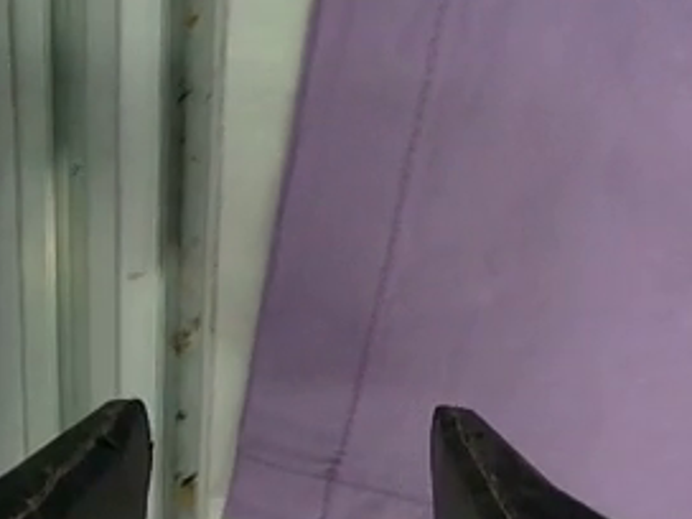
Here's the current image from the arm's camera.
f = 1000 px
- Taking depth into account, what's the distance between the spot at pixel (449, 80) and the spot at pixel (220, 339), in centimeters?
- approx. 6.5 centimeters
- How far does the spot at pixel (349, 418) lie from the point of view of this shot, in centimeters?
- approx. 18.9 centimeters
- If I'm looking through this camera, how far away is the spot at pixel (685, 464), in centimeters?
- approx. 17.9 centimeters
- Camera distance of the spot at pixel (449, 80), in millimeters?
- approx. 168 millimeters
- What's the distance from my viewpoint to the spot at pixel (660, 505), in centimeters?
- approx. 18.2 centimeters
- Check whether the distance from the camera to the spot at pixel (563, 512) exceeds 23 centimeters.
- nope
